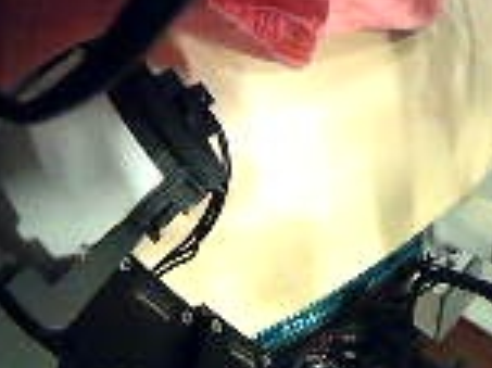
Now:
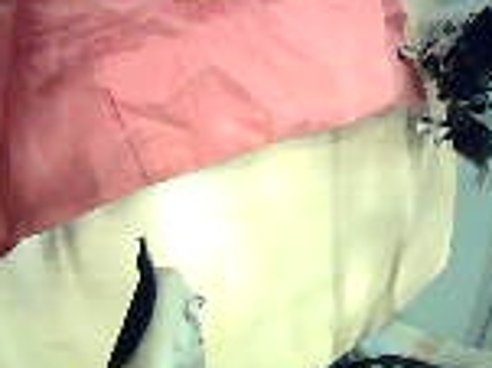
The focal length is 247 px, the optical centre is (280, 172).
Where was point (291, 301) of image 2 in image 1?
[343, 131]
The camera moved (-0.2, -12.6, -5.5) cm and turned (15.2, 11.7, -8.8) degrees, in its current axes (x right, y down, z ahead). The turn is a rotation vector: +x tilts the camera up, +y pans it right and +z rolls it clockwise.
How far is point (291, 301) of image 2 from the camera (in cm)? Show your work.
In image 1: (343, 131)
Lens distortion: too large to triangulate
Depth by eye ≈ 27.2 cm
